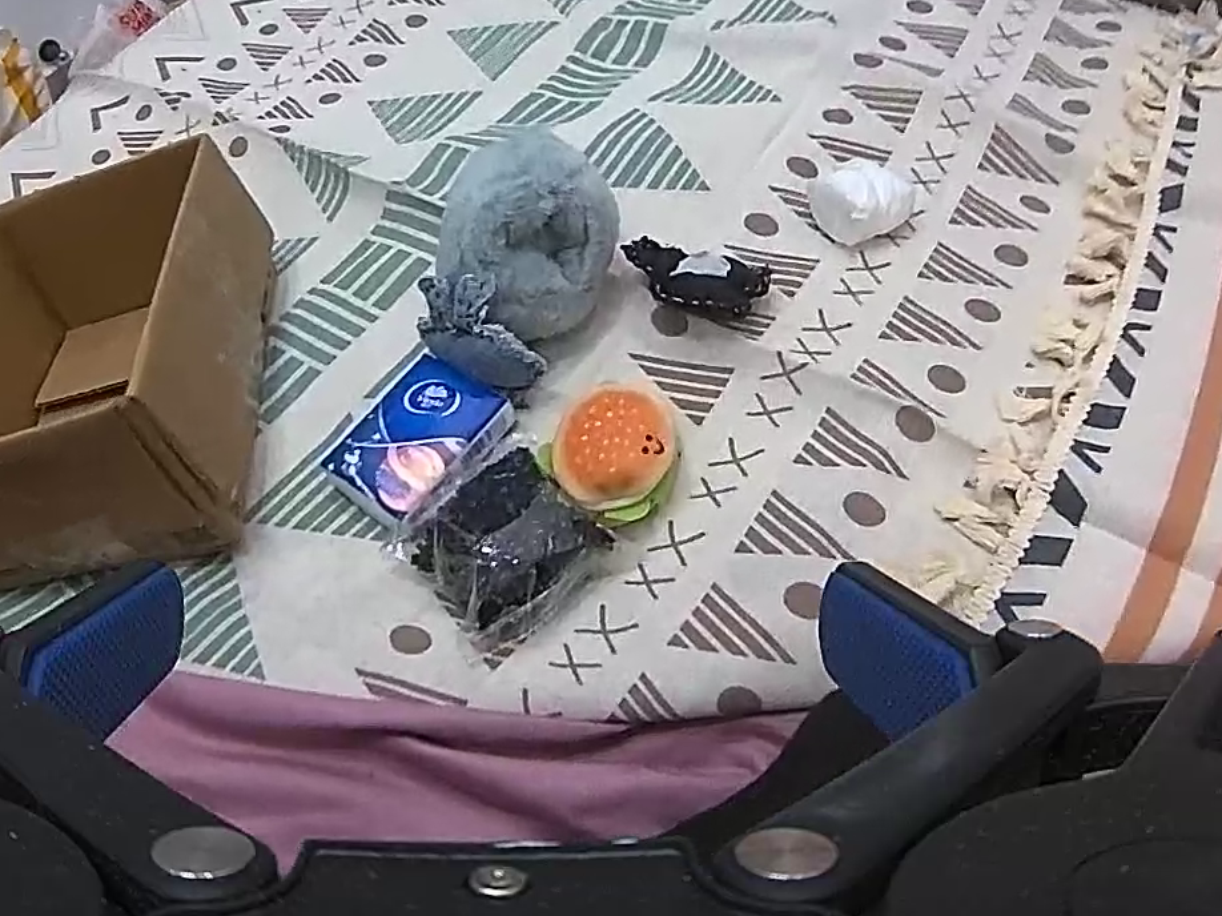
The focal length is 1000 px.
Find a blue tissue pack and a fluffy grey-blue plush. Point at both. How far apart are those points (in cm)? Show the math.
Blue tissue pack: at (435, 418), depth ≈ 41.3 cm
Fluffy grey-blue plush: at (531, 215), depth ≈ 40.9 cm
Difference in the image plane ≈ 9.3 cm
Depth difference = 41.3 - 40.9 = 0.4 cm
Total distance = sqrt(difference in the image plane^2 + depth difference^2) = sqrt(9.3^2 + 0.4^2) = 9.3 cm
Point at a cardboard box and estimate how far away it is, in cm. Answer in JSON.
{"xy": [65, 329], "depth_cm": 55.2}
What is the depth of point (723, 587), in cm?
35.8
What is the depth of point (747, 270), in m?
0.432
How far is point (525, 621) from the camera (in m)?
0.364
